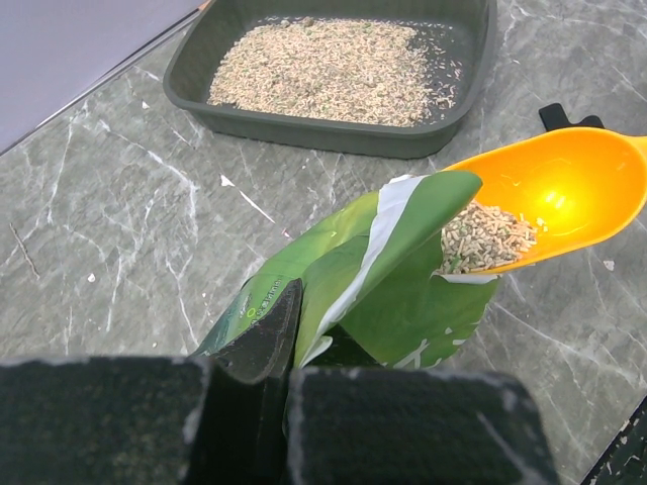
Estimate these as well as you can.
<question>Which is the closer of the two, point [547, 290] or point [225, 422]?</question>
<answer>Point [225, 422].</answer>
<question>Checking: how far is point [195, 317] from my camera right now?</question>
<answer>381 millimetres.</answer>
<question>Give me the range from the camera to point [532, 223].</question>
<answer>210 millimetres.</answer>
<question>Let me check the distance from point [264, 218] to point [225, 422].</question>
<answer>383 millimetres.</answer>
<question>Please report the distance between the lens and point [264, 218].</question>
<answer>420 millimetres.</answer>
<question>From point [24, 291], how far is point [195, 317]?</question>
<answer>211 millimetres.</answer>
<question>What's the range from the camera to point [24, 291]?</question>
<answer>429 millimetres.</answer>
